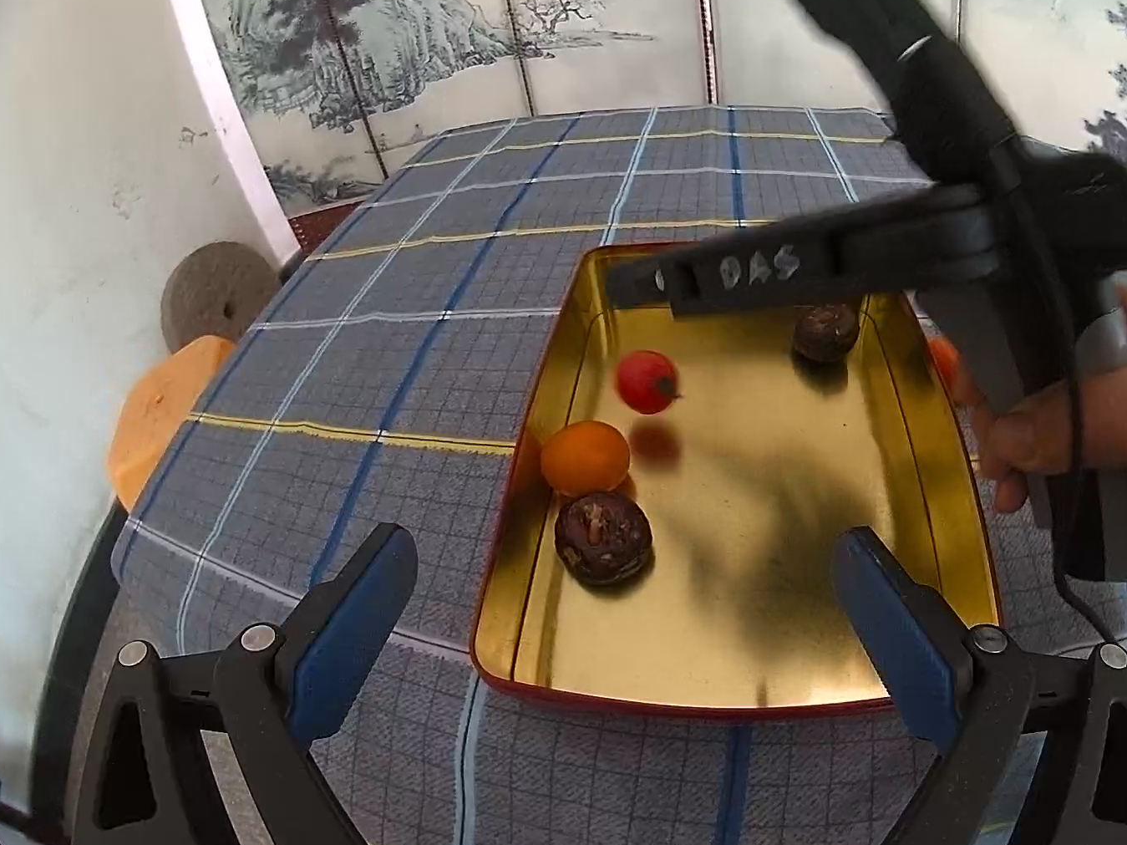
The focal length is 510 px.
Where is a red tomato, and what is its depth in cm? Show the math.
Position in the image: (646, 383)
Endpoints: (643, 350), (649, 415)
Span in pixels = sqrt((649 - 643)**2 + (415 - 350)**2) = 65 px
Physical span ~ 3.1 cm
Depth = focal length * physical span / span in pixels = 510 * 3.1 / 65 = 24.3 cm
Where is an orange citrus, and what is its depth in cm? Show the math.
Position in the image: (586, 457)
Endpoints: (540, 466), (630, 449)
Span in pixels = sqrt((630 - 540)**2 + (466 - 449)**2) = 92 px
Physical span ~ 3.9 cm
Depth = focal length * physical span / span in pixels = 510 * 3.9 / 92 = 21.6 cm
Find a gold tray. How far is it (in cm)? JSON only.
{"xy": [746, 660], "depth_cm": 17.2}
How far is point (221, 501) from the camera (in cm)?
25.4
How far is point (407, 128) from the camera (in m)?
1.193
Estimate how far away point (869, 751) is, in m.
0.135
